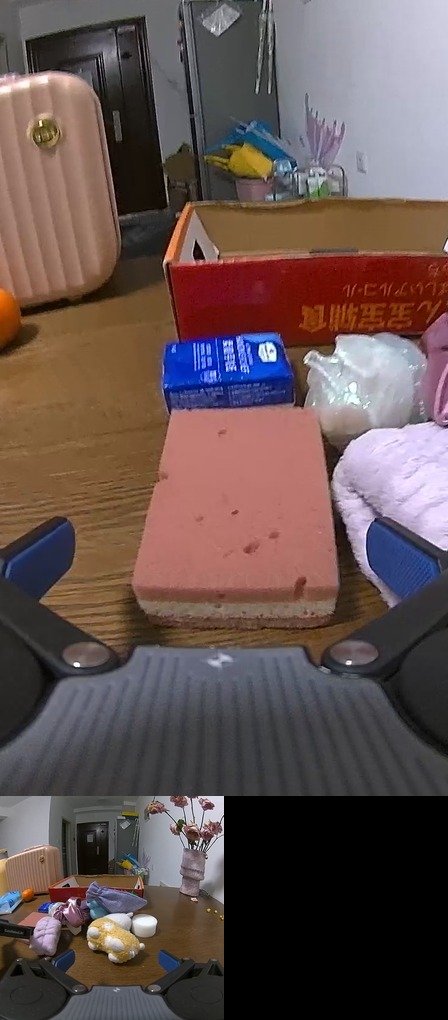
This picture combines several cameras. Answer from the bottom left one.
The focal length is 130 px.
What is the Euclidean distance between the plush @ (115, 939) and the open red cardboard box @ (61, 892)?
29.4 cm

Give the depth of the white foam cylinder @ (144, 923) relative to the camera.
26.8 cm

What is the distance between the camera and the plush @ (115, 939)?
19.1 cm

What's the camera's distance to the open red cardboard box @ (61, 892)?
40.7 cm

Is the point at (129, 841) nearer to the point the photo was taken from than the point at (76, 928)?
no

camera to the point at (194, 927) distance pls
30.3 cm

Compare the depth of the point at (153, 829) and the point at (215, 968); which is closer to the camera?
the point at (215, 968)

